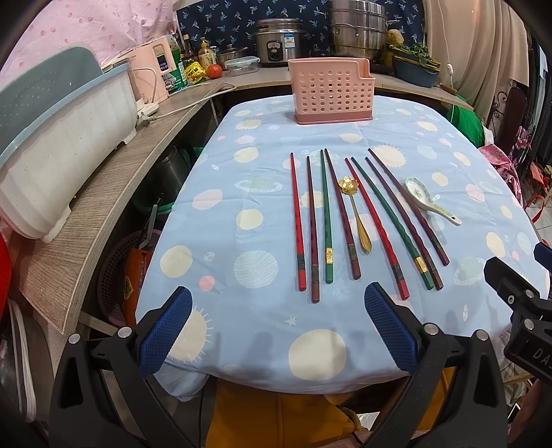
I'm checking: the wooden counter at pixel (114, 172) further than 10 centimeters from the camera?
yes
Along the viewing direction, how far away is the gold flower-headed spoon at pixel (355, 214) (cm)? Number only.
25.5
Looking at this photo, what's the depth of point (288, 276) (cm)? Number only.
21.5
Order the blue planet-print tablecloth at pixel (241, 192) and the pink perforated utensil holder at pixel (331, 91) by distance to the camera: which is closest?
blue planet-print tablecloth
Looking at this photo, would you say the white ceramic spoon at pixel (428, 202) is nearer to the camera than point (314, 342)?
no
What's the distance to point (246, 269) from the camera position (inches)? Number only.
8.9
